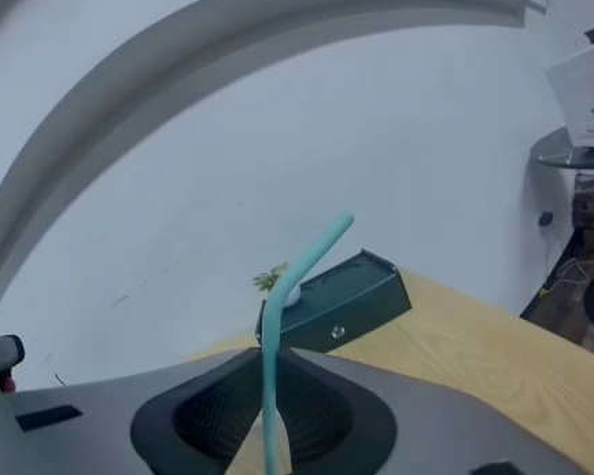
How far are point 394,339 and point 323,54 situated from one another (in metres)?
0.704

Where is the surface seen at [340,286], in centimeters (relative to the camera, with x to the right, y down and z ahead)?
(7.8, 8.5, 35.6)

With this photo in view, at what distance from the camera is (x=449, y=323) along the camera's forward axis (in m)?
0.243

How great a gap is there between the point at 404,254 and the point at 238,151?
0.522 meters

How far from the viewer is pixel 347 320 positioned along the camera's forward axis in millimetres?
302

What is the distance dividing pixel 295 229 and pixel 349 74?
0.466 meters

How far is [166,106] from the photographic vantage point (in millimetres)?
441

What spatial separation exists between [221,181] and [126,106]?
1.255 feet

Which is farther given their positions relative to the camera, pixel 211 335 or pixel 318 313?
pixel 211 335

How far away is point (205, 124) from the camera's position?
1.512 feet

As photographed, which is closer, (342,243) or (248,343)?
(248,343)

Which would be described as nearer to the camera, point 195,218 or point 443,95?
point 195,218

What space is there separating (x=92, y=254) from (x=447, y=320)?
83.5cm

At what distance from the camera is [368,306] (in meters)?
0.302

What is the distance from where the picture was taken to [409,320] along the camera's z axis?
290mm

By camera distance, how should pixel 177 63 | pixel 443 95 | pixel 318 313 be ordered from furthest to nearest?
pixel 443 95
pixel 177 63
pixel 318 313

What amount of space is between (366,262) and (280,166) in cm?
30.0

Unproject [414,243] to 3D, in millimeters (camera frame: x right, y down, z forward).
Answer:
(338, 16, 557)

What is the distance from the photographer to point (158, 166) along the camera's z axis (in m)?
0.454

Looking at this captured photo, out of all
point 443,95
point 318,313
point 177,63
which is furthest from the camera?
point 443,95

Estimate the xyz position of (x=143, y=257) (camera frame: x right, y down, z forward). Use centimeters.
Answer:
(-40.8, 5.2, 46.6)

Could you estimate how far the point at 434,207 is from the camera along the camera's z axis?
556 mm

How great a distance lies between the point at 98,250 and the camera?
1.459 feet
